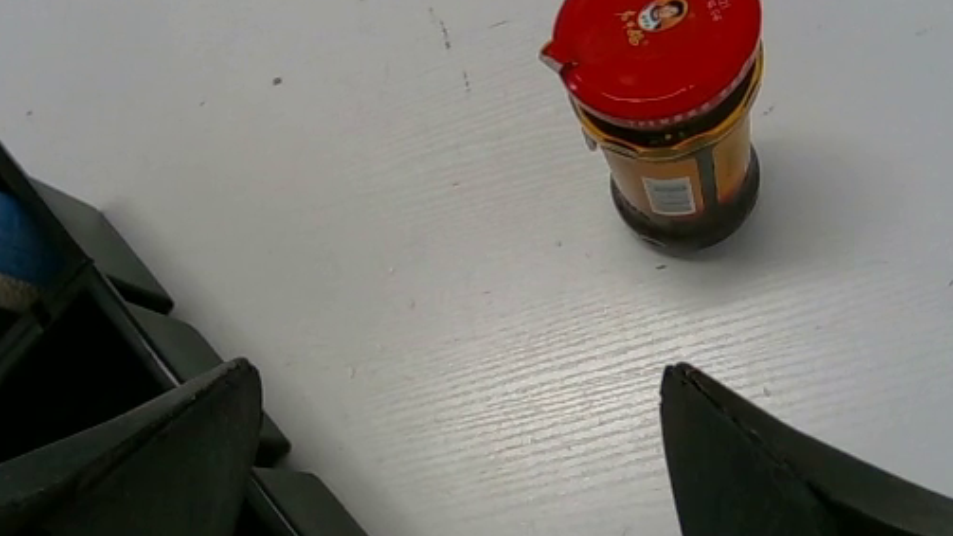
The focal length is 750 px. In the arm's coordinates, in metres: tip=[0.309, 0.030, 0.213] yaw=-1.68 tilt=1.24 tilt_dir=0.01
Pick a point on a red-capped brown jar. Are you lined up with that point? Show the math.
Red-capped brown jar: pixel (662, 88)
Going straight down, the gripper lands at: (625, 476)
Gap right in the image ≈ 0.039 m
Gap up in the image ≈ 0.102 m
Image right, in the arm's axes = (cos(yaw), sin(yaw)) = (cos(-1.68), sin(-1.68)) = (-0.109, -0.994)
Image up, in the arm's axes = (-sin(yaw), cos(yaw)) = (0.994, -0.109)
Move = gap right × image right + gap up × image up = 0.039 × (-0.109, -0.994) + 0.102 × (0.994, -0.109) = (0.097, -0.050) m
Goal = tip + move = (0.309, 0.030) + (0.097, -0.050) = (0.406, -0.020) m
Length of the move = √(0.097² + (-0.050)²) = 0.109 m
Lined up (within 0.02 m)? 0.109 ≥ 0.02, so no
